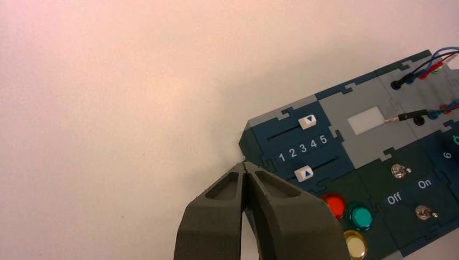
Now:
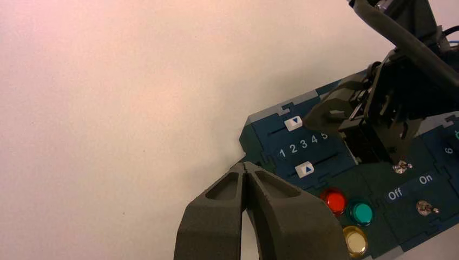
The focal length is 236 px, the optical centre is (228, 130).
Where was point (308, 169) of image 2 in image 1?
[307, 173]
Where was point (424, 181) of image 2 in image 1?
[423, 186]
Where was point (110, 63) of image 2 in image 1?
[110, 66]
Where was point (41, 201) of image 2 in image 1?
[40, 204]
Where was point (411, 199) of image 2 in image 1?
[410, 204]
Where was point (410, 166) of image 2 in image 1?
[409, 170]
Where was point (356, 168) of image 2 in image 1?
[356, 173]
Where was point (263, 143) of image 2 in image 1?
[263, 147]
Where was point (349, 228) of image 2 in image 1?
[348, 232]
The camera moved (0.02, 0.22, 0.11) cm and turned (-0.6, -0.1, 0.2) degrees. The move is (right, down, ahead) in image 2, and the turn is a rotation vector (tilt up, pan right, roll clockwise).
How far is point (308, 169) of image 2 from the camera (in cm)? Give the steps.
In image 1: (307, 173)
Lens distortion: small
Without the rotation = (307, 173) rotated by (0.6, 0.1, -0.2) degrees = (307, 170)
Shift in x = 307 - 308 = -1 px, too small to triangulate
Estimated depth ≈ 26.9 cm
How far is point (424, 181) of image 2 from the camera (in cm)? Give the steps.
In image 1: (423, 186)
Lens distortion: small
Without the rotation = (423, 186) rotated by (0.6, 0.1, -0.2) degrees = (423, 183)
Shift in y = 183 - 181 = 2 px, too small to triangulate
Estimated depth ≈ 28.7 cm
